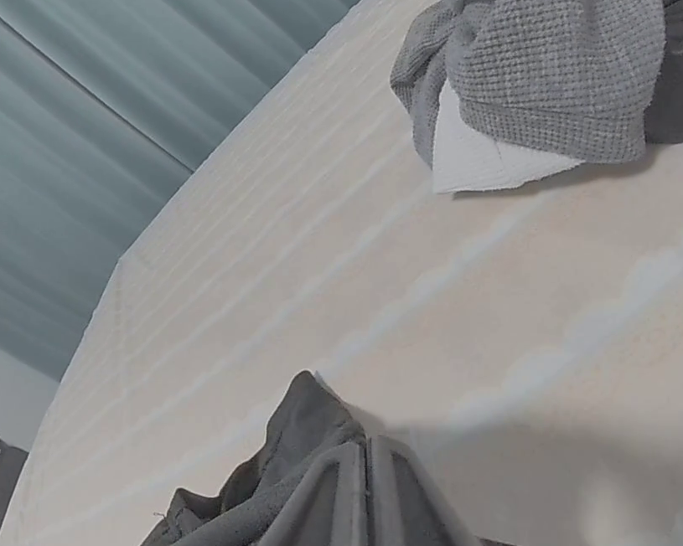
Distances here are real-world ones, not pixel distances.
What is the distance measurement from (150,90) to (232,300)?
119.9 cm

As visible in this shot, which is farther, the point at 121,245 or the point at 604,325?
the point at 121,245

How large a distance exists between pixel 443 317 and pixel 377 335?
0.045 meters

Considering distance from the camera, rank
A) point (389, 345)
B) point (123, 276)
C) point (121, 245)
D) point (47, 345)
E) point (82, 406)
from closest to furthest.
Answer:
1. point (389, 345)
2. point (82, 406)
3. point (123, 276)
4. point (121, 245)
5. point (47, 345)

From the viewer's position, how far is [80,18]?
44.49 inches

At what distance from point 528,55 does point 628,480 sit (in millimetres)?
157

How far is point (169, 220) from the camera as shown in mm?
1026

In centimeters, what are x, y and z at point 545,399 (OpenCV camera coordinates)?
(7.6, 4.9, 15.2)

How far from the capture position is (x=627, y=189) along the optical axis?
0.168 meters

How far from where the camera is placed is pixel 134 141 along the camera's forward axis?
140.7 centimetres

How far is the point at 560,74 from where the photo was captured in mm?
145

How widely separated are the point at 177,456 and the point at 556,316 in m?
0.311

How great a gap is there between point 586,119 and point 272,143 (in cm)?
59.3

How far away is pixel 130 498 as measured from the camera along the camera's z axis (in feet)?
1.180

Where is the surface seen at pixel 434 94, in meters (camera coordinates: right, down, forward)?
(0.061, -0.115, 0.263)

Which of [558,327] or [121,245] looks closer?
[558,327]

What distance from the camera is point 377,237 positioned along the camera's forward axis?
296 mm

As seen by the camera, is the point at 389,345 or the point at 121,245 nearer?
the point at 389,345

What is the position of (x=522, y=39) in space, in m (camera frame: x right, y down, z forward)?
(0.072, -0.091, 0.148)

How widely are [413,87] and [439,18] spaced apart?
0.062 meters

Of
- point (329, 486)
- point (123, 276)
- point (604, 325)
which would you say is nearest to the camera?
point (329, 486)

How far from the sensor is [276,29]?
48.08 inches

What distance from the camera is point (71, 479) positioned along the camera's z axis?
527 millimetres
